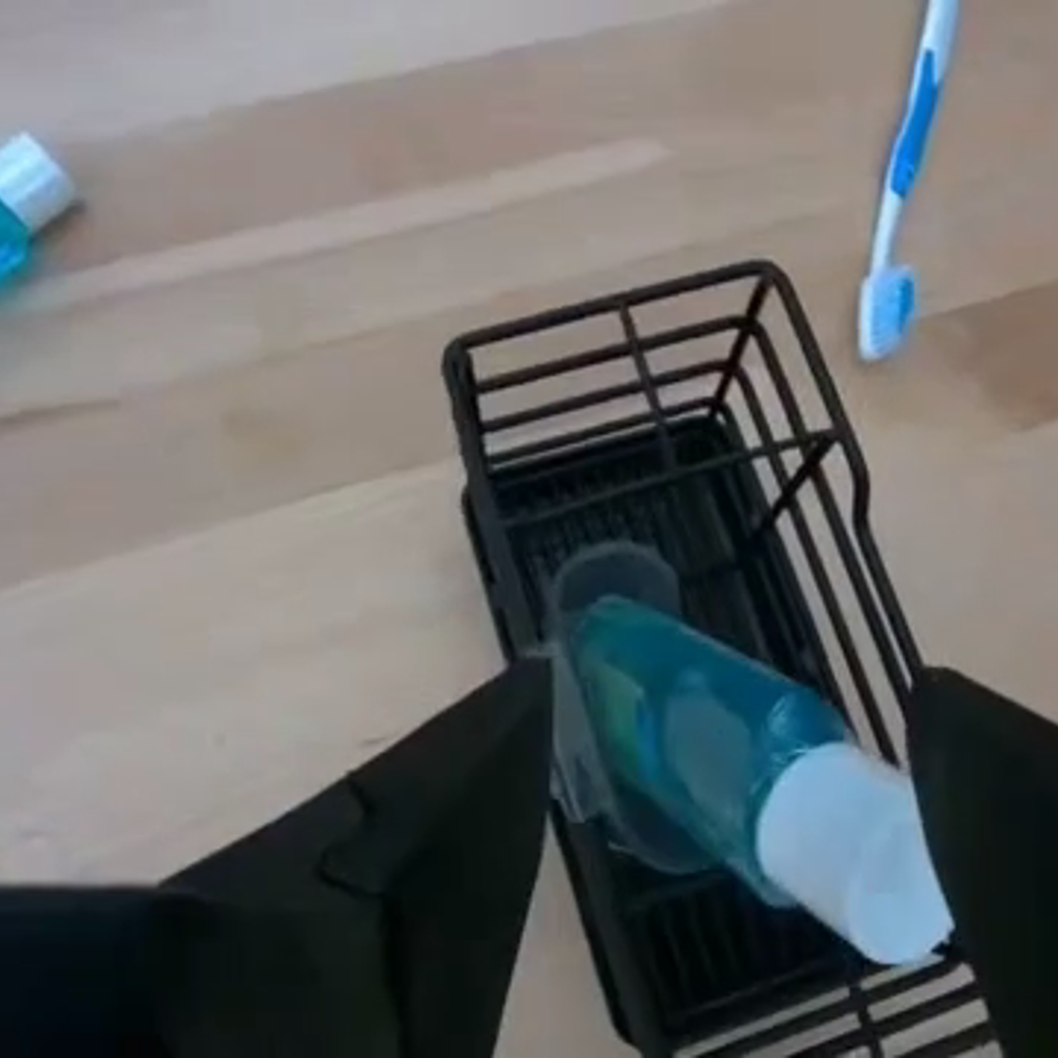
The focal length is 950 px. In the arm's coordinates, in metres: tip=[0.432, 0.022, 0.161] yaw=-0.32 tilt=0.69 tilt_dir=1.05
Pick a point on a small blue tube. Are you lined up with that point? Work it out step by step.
Small blue tube: pixel (677, 739)
Going straight down, the gripper lands at: (649, 753)
Gap right in the image ~ 0.005 m
Gap up in the image ~ 0.002 m
Image right, in the arm's axes = (cos(yaw), sin(yaw)) = (cos(-0.32), sin(-0.32)) = (0.949, -0.315)
Image up, in the arm's axes = (-sin(yaw), cos(yaw)) = (0.315, 0.949)
Move = gap right * image right + gap up * image up = 0.005 * (0.949, -0.315) + 0.002 * (0.315, 0.949) = (0.005, 0.000) m
Target = tip + move = (0.432, 0.022) + (0.005, 0.000) = (0.437, 0.022) m
Distance to move = sqrt(0.005**2 + 0.000**2) = 0.005 m
Lined up (within 0.02 m)? 0.005 < 0.02, so yes
